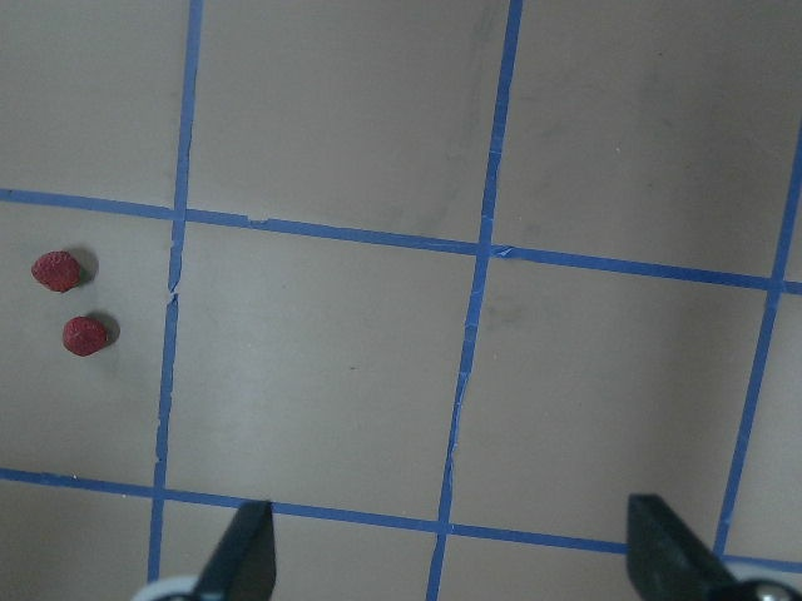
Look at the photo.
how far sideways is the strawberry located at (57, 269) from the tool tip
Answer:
11.0 inches left.
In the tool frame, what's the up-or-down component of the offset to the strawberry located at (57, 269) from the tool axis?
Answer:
2.1 inches up.
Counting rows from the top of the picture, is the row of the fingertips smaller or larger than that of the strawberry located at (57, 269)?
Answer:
Larger.
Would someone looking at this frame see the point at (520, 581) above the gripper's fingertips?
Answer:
No.
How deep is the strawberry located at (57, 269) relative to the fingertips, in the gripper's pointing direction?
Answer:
About 11.3 inches.
